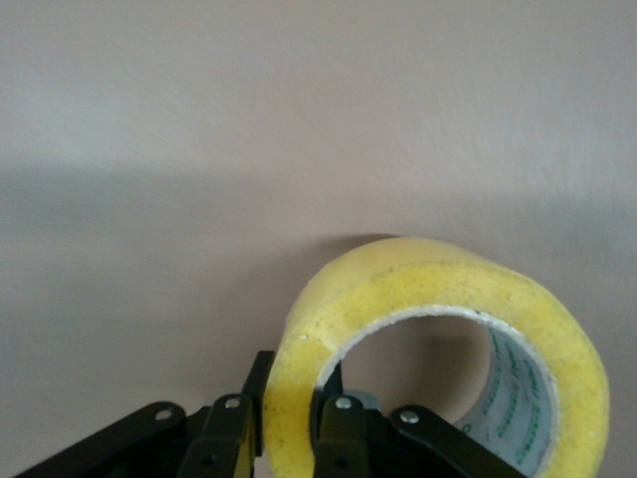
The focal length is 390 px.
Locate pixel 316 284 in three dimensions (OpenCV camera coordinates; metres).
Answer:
(-0.002, 0.017, 0.157)

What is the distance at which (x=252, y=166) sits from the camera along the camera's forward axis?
18.1 centimetres

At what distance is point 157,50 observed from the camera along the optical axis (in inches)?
6.85

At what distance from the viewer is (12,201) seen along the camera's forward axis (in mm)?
185

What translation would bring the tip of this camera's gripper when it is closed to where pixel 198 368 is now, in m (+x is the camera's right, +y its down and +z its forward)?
(-0.053, 0.002, 0.033)

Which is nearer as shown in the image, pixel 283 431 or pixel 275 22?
pixel 283 431

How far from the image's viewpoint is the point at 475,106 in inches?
6.94

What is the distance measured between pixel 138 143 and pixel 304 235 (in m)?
0.089

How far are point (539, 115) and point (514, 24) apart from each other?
42 mm

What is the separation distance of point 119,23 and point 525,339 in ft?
0.677

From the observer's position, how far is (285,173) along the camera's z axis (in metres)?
0.182

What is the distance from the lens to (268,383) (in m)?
0.123

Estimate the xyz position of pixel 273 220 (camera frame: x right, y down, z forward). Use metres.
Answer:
(-0.023, -0.011, 0.185)

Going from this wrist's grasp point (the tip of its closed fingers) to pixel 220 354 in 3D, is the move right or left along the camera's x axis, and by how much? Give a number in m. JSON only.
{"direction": "left", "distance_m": 0.041}

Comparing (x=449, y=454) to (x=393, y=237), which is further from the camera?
(x=393, y=237)

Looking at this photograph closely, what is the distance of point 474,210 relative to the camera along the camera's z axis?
0.183 metres

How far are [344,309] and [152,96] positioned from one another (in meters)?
0.137

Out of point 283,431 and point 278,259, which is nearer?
point 283,431

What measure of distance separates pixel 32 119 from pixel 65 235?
5.6 centimetres

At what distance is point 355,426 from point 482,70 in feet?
0.522

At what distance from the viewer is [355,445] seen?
0.094 m

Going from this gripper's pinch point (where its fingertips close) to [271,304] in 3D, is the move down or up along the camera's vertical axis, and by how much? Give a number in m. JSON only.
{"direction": "up", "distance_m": 0.032}

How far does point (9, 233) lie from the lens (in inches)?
7.38

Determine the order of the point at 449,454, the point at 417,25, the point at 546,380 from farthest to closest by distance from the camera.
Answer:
the point at 417,25, the point at 546,380, the point at 449,454

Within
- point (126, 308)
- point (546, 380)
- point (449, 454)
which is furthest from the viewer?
point (126, 308)

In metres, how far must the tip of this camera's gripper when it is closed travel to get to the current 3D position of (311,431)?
0.044

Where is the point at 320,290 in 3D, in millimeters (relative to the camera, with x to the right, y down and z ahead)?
(0, 17, 136)
